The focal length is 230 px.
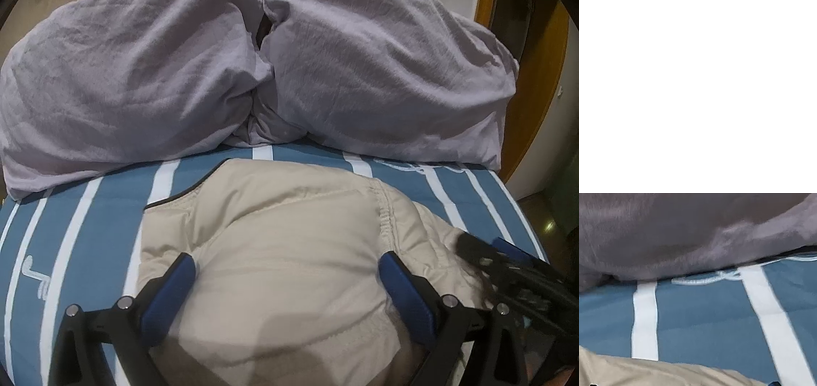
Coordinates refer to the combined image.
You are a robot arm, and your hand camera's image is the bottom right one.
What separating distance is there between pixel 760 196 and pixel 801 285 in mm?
113

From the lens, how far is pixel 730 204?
0.246 m

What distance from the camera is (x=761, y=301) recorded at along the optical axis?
0.241 meters

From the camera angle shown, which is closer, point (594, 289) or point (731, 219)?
point (731, 219)

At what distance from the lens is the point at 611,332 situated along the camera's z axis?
0.250 meters

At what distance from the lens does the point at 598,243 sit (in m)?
0.258

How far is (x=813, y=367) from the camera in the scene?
171 millimetres

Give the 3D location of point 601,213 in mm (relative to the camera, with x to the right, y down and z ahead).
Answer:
(-107, -90, 234)

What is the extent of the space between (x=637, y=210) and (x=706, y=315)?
136 mm

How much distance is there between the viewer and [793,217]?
0.264m

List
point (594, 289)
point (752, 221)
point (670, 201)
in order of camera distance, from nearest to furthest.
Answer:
point (670, 201), point (752, 221), point (594, 289)

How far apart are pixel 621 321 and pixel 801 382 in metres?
0.206

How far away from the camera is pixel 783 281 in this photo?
258 millimetres

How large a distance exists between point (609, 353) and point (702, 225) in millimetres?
177

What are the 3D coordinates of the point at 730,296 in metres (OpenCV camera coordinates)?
(0.037, 0.007, 0.255)

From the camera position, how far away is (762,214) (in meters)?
0.259

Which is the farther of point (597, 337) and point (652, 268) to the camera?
point (652, 268)

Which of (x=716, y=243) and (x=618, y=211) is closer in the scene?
(x=618, y=211)

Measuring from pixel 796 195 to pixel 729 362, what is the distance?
8.61 inches

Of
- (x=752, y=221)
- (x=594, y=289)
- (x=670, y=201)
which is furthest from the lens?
(x=594, y=289)

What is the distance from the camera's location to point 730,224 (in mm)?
260

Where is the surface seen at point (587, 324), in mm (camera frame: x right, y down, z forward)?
(-144, 42, 270)

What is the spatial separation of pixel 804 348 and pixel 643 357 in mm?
154
